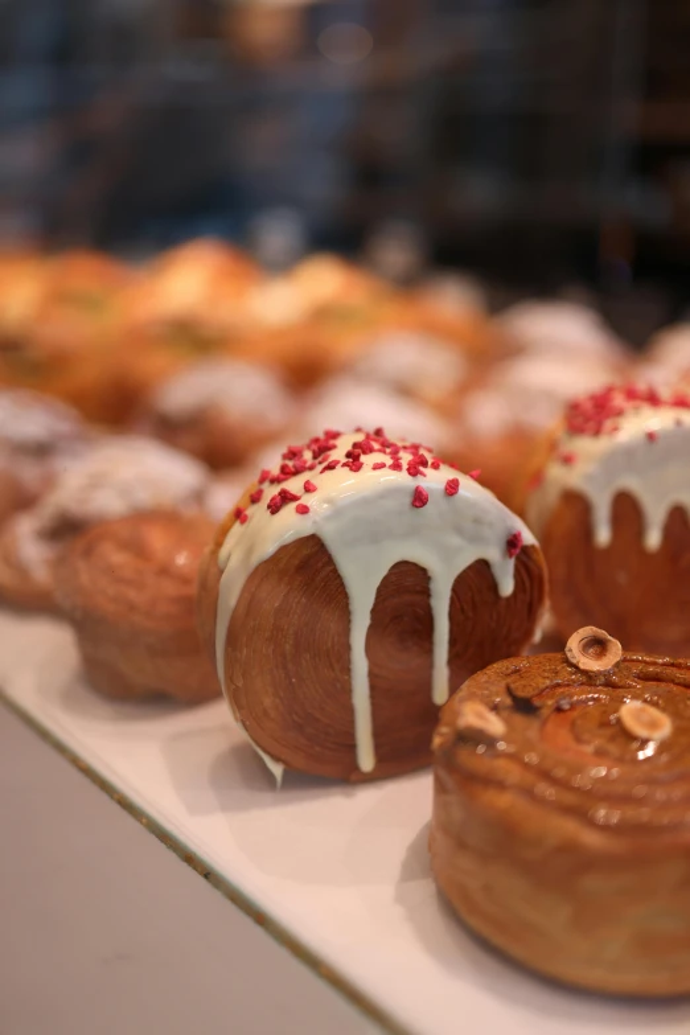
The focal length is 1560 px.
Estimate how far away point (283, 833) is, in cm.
44.1
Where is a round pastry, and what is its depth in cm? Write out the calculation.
Pixel: (361, 603)
Endpoints: (253, 743), (459, 476)
Apparent size = √((459 − 253)² + (743 − 476)²) = 337 px
Physical size ≈ 9.8 cm
Distance = focal length × physical size ÷ apparent size = 1560 × 9.8 ÷ 337 = 45.4 cm
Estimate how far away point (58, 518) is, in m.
0.58
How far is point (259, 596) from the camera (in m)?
0.44
